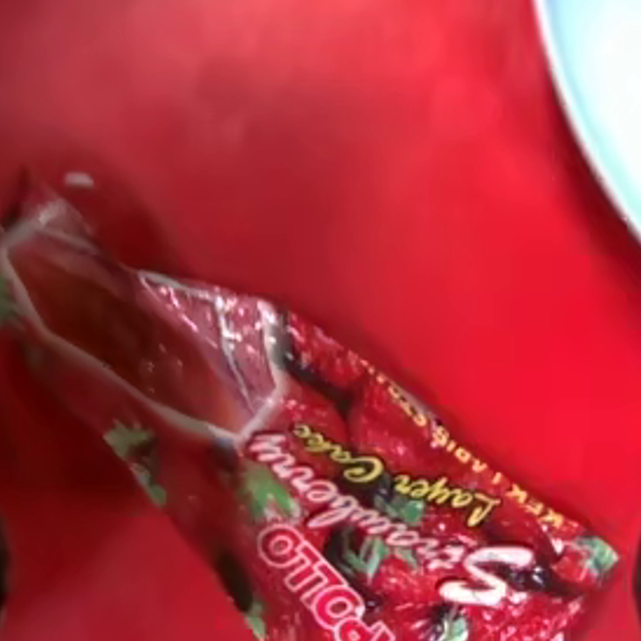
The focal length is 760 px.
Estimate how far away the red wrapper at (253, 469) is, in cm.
14.4
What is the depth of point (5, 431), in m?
0.155
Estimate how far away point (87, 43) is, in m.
0.164
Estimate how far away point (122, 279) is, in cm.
15.1
